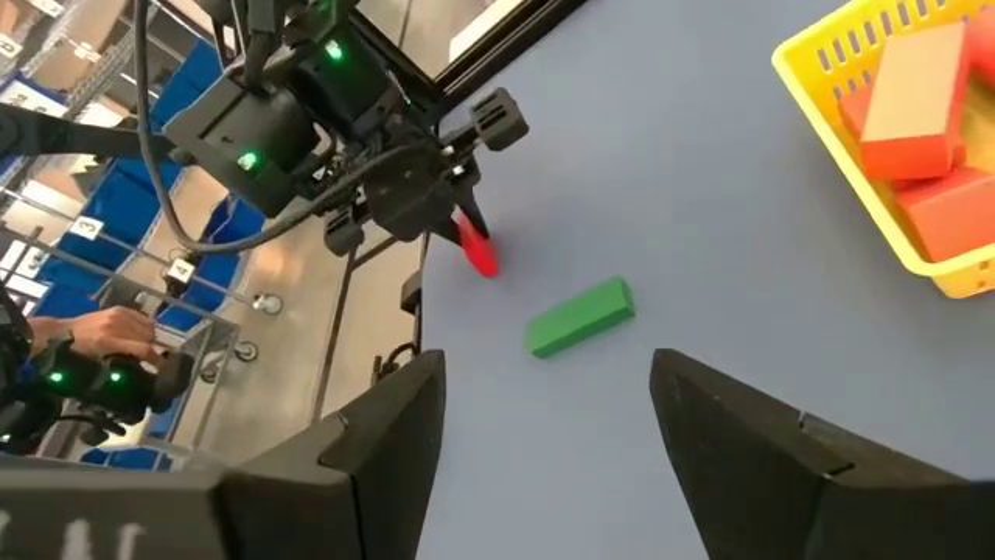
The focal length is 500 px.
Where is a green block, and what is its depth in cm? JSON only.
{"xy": [580, 316], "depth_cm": 32.6}
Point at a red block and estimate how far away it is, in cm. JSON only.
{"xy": [478, 248], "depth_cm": 42.9}
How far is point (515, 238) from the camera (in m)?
0.43
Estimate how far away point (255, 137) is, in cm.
28.9
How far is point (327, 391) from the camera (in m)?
2.15
